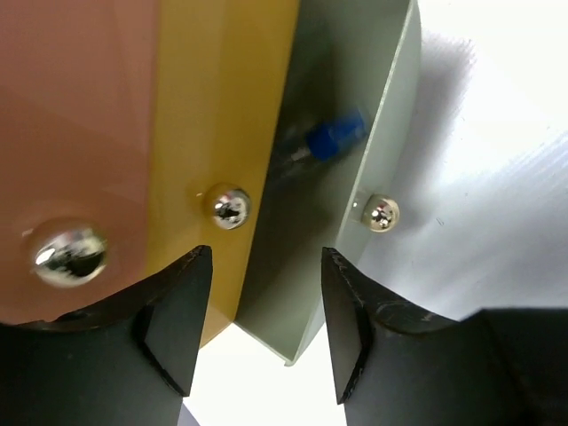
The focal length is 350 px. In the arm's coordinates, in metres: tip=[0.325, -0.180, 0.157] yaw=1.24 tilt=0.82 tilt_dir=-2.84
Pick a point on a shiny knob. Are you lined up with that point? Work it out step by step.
Shiny knob: pixel (69, 259)
Spot straight below the gripper: (374, 198)
Error right in the picture ≈ -0.028 m
Error up in the picture ≈ 0.014 m, after correcting for the viewing angle (in raw pixels, the point is below the landing spot)
Picture right, in the arm's axes = (cos(yaw), sin(yaw)) = (cos(1.24), sin(1.24)) = (0.325, 0.946)
Picture up, in the arm's axes = (-sin(yaw), cos(yaw)) = (-0.946, 0.325)
Move = error right × picture right + error up × picture up = -0.028 × (0.325, 0.946) + 0.014 × (-0.946, 0.325) = (-0.022, -0.022) m
Goal = tip + move = (0.325, -0.180) + (-0.022, -0.022) = (0.303, -0.202) m
Distance to move = √((-0.022)² + (-0.022)²) = 0.031 m
Lined up (within 0.02 m)? 0.031 ≥ 0.02, so no
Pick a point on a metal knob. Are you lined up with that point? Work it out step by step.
Metal knob: pixel (227, 201)
Spot straight below the gripper: (374, 198)
Error right in the picture ≈ -0.026 m
Error up in the picture ≈ 0.020 m
Picture right, in the arm's axes = (cos(yaw), sin(yaw)) = (cos(1.24), sin(1.24)) = (0.325, 0.946)
Picture up, in the arm's axes = (-sin(yaw), cos(yaw)) = (-0.946, 0.325)
Move = error right × picture right + error up × picture up = -0.026 × (0.325, 0.946) + 0.020 × (-0.946, 0.325) = (-0.027, -0.018) m
Goal = tip + move = (0.325, -0.180) + (-0.027, -0.018) = (0.298, -0.198) m
Distance to move = √((-0.027)² + (-0.018)²) = 0.032 m
Lined up (within 0.02 m)? 0.032 ≥ 0.02, so no
